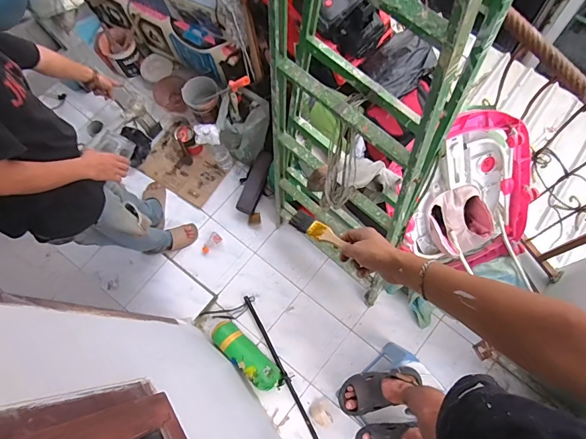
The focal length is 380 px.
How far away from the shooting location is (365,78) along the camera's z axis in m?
0.90

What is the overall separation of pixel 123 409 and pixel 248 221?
4.139 feet

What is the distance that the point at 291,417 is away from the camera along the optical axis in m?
1.61

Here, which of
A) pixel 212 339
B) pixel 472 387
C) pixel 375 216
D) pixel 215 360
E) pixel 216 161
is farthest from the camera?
pixel 216 161

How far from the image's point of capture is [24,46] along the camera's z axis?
1.13 m

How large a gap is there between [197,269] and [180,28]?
1101 millimetres

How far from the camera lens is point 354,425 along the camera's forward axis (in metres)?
1.58

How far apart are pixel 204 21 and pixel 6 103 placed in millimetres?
1104

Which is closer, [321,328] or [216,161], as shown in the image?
[321,328]

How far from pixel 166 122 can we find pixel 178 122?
0.06 metres

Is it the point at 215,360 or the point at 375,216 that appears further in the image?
the point at 215,360

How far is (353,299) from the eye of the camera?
1713 millimetres

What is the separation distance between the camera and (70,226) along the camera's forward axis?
118.2cm

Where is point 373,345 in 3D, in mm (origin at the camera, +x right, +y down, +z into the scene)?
(364, 569, 1667)

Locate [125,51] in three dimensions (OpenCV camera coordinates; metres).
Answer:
(-0.823, -0.826, 2.075)

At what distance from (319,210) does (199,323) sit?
82.8 centimetres

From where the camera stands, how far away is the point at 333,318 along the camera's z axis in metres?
1.73

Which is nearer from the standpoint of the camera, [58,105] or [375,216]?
[375,216]

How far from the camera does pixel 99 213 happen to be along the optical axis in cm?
121.9

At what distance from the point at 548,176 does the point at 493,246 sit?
1.105 feet

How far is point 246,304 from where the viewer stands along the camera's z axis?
1.78 m

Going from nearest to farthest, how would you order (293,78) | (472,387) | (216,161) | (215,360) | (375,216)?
(472,387) < (293,78) < (375,216) < (215,360) < (216,161)

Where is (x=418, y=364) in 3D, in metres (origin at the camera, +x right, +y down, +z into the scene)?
(0.422, 0.486, 1.223)
